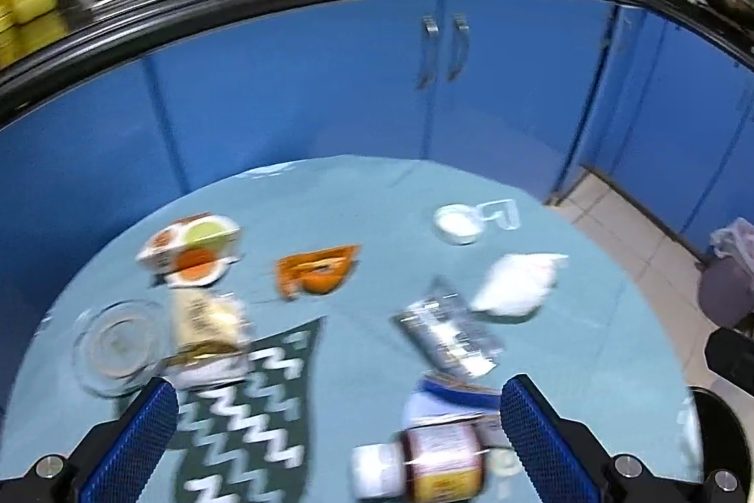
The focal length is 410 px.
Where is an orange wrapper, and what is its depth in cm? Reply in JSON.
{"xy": [317, 276], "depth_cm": 30.0}
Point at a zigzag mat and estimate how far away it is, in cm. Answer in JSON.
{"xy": [248, 437], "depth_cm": 23.4}
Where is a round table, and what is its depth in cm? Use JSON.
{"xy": [570, 306], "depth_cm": 29.0}
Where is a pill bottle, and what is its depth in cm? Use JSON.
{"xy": [425, 467], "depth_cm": 18.1}
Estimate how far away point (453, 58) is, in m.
0.507
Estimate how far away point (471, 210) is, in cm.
34.4
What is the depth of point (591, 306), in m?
0.288
